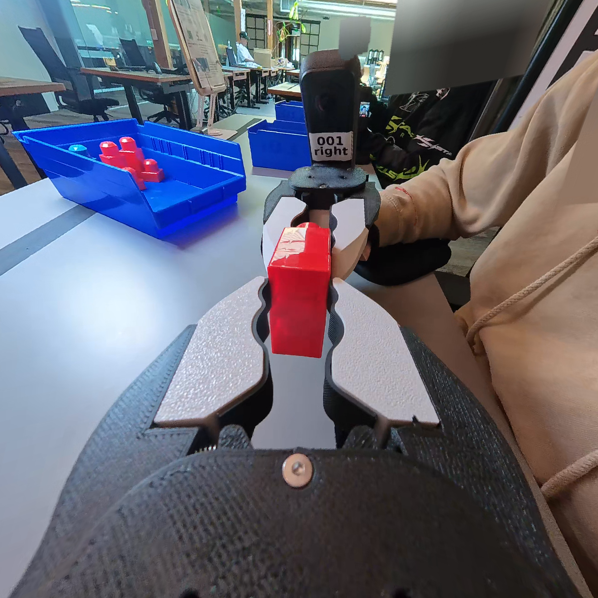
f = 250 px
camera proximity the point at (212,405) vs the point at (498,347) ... The point at (212,405).
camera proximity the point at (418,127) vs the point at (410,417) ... The point at (410,417).
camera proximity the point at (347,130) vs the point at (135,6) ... The point at (347,130).
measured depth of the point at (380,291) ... 34 centimetres.
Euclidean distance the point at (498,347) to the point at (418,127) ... 91 centimetres.
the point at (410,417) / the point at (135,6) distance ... 671 centimetres.
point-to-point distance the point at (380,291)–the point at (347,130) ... 20 centimetres.
